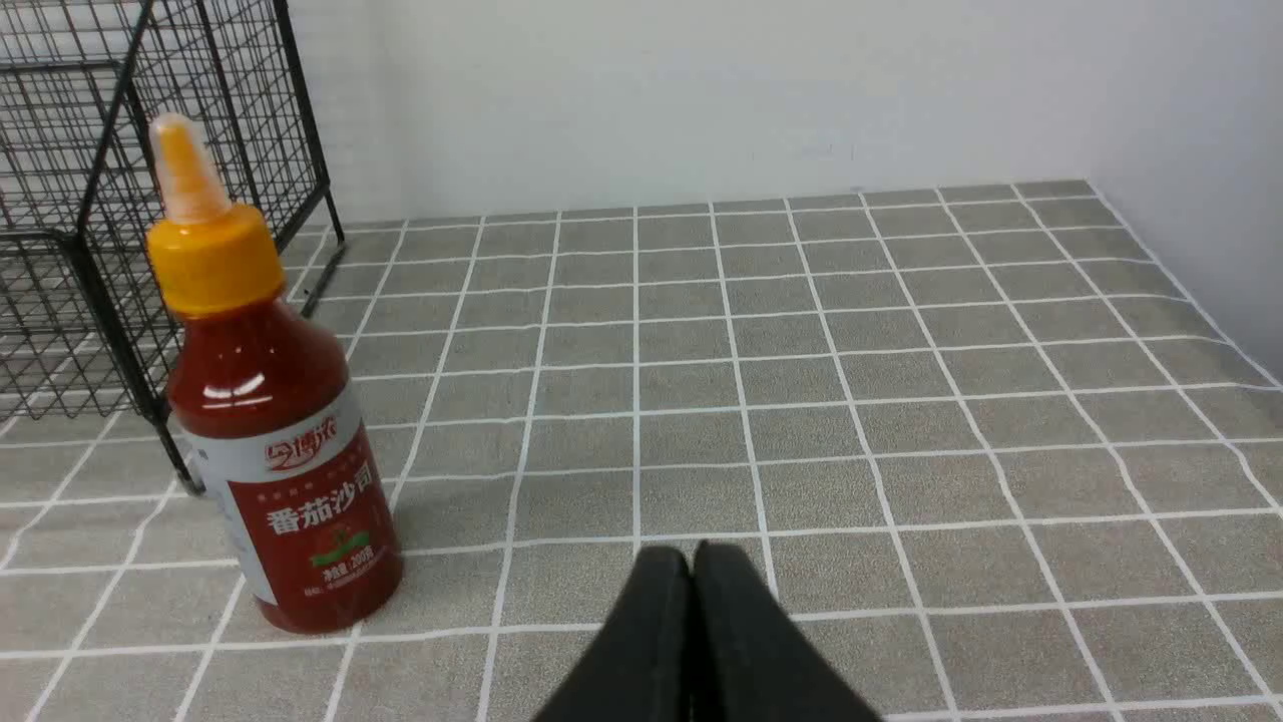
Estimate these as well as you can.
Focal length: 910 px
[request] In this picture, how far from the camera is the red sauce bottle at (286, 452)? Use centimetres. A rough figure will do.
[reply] about 27 centimetres
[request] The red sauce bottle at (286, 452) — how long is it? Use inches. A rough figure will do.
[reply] about 7 inches
